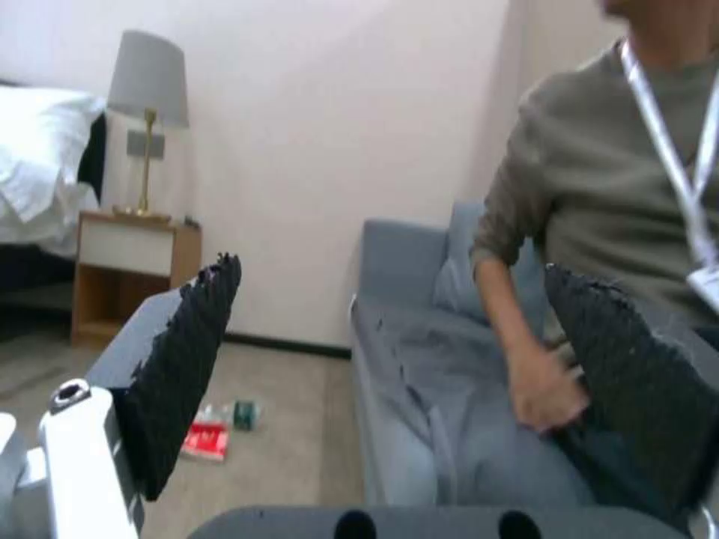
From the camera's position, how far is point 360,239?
6.472ft

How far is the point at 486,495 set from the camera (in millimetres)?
429

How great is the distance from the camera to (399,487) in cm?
47.5

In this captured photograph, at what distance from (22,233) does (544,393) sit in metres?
1.65

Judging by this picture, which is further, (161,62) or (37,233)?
(161,62)

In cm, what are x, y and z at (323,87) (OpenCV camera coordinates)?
(-19.7, -72.8, 192.2)

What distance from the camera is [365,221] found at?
1866 millimetres

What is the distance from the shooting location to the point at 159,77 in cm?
156.6

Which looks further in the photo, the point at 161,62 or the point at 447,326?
the point at 161,62

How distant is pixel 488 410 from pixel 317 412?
2.958ft

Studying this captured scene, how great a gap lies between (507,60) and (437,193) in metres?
0.67

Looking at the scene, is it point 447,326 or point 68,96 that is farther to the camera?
point 68,96

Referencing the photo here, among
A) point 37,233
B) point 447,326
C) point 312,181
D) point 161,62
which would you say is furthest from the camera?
point 312,181

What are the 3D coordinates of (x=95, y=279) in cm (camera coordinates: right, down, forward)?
(-120.3, 2.8, 164.4)

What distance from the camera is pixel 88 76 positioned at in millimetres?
1844

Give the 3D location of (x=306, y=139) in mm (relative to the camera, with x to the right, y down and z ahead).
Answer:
(-285, -525, 1930)

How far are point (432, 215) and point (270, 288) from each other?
923 millimetres

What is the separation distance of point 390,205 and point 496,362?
3.991 ft

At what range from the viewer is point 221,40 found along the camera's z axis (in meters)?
1.88

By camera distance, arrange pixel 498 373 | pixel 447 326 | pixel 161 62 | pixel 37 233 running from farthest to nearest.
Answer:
1. pixel 161 62
2. pixel 37 233
3. pixel 447 326
4. pixel 498 373

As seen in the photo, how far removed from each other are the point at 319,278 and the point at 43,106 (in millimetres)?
1375

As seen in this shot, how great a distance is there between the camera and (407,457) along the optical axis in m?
0.48

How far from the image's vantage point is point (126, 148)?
1.86 metres
